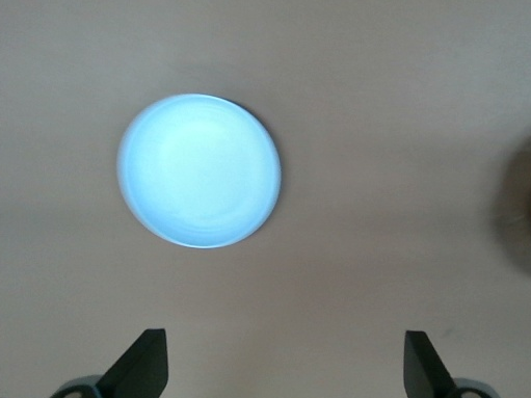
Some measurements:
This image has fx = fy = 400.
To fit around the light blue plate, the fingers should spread 20.4 cm.
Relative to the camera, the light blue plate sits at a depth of 52.6 cm.
